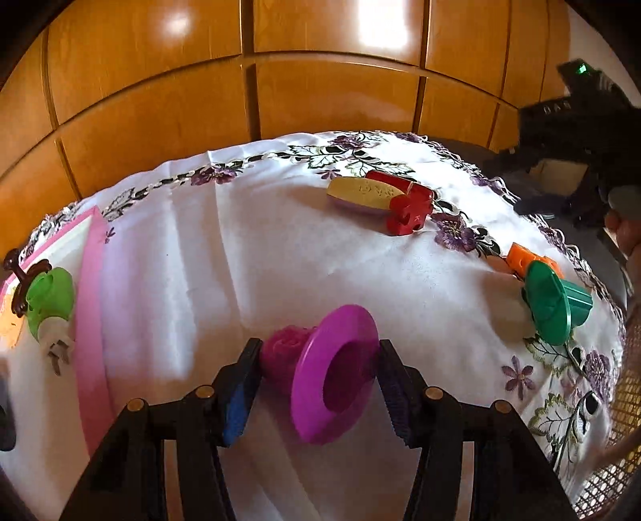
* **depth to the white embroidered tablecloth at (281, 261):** 0.169 m.
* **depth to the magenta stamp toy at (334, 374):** 0.092 m.
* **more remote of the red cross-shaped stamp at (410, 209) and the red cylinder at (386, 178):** The red cylinder.
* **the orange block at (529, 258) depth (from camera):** 0.151 m.
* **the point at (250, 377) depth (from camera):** 0.087 m.
